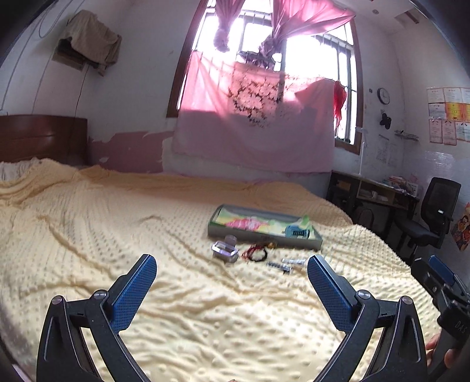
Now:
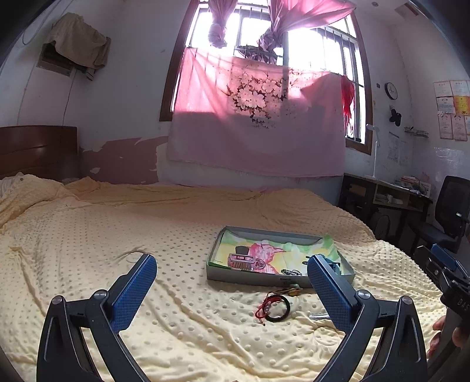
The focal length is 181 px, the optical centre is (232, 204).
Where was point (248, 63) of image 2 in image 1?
[249, 68]
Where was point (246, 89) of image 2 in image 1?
[246, 92]
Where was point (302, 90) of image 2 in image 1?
[296, 93]
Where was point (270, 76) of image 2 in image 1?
[268, 81]
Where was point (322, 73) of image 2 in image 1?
[317, 79]
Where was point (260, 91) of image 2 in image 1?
[258, 94]
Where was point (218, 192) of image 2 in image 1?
[216, 182]
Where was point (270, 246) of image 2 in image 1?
[257, 220]
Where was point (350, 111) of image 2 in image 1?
[341, 114]
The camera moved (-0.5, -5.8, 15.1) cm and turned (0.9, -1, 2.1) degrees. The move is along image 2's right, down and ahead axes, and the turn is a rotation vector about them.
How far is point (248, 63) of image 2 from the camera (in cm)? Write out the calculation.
Match in image 1: (249, 68)
Lens distortion: too large to triangulate
Estimated depth ≈ 107.1 cm
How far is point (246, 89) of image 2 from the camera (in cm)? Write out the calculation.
Match in image 1: (246, 92)
Lens distortion: too large to triangulate
Estimated depth ≈ 112.3 cm
